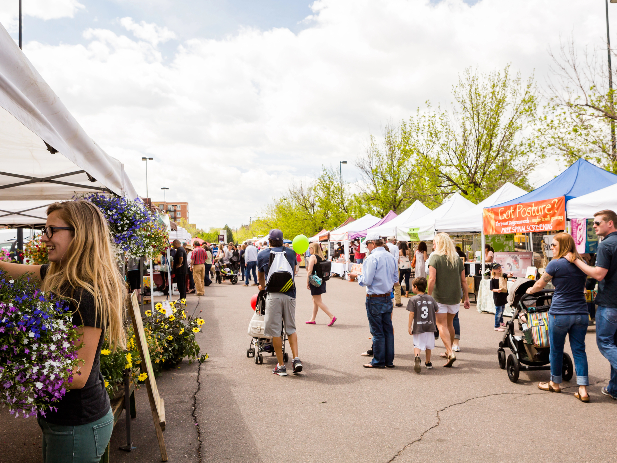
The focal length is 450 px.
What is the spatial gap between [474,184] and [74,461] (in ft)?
73.9

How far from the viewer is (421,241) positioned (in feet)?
47.4

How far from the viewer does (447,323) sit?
6.77 meters

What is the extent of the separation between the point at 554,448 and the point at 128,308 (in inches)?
150

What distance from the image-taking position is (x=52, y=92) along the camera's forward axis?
205 centimetres

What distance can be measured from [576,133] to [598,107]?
108 centimetres

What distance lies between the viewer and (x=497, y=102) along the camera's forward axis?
21.4m

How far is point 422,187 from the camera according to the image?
23980 millimetres

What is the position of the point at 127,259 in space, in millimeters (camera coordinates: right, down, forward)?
(-1975, 303, 4971)

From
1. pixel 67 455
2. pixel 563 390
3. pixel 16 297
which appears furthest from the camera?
pixel 563 390

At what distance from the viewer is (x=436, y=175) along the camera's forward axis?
23044mm

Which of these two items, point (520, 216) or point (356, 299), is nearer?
point (520, 216)

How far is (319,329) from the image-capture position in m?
9.47

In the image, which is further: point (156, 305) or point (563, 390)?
point (156, 305)

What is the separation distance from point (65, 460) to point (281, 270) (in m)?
4.26

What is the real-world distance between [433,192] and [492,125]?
14.1ft

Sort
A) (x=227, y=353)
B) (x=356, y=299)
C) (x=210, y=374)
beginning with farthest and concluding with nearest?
(x=356, y=299) → (x=227, y=353) → (x=210, y=374)

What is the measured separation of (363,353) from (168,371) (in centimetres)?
299

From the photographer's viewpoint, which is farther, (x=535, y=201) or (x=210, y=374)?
(x=535, y=201)

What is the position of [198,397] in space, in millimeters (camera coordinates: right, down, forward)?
(-1289, 1942, 5307)

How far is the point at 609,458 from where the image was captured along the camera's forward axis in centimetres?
354

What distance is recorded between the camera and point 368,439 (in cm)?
406

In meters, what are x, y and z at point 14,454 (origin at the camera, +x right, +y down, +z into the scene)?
(-2.50, 1.90, 3.91)
